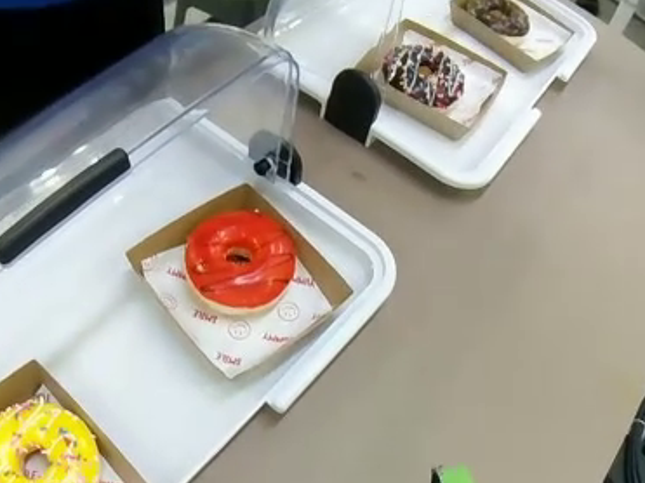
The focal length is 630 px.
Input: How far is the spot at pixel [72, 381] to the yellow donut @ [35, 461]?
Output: approximately 71 millimeters
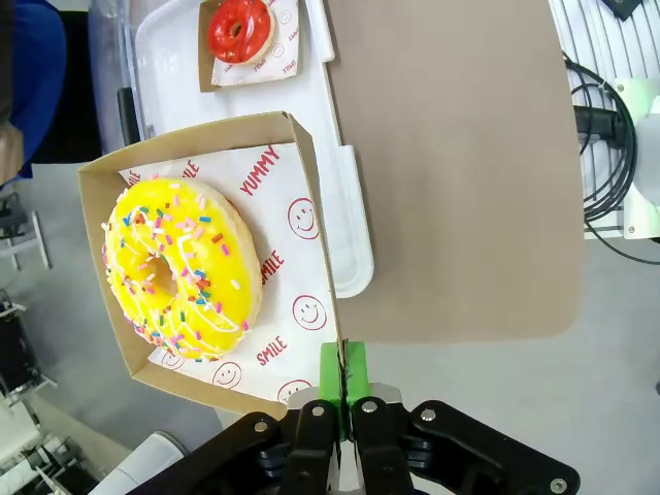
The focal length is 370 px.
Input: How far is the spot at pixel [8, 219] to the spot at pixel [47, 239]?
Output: approximately 581 millimeters
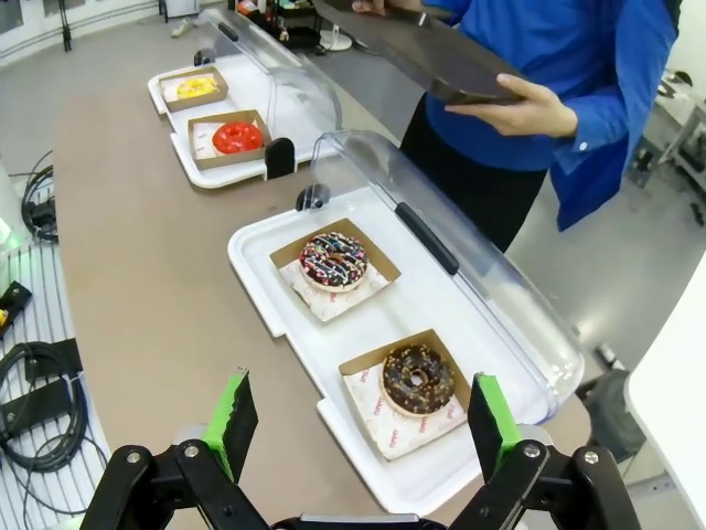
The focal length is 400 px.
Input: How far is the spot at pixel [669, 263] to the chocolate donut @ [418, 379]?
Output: approximately 2848 millimeters
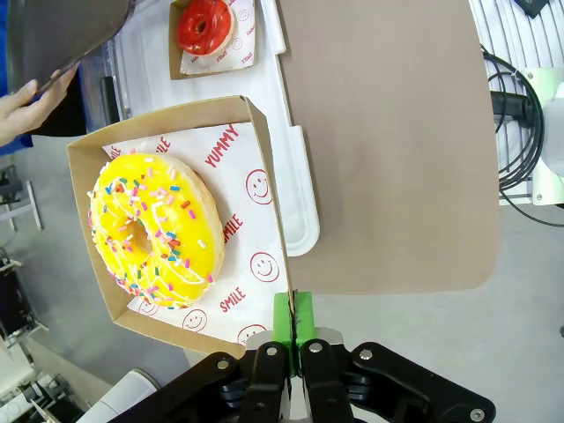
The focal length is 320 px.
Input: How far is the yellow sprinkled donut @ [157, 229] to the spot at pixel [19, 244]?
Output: approximately 4120 millimeters
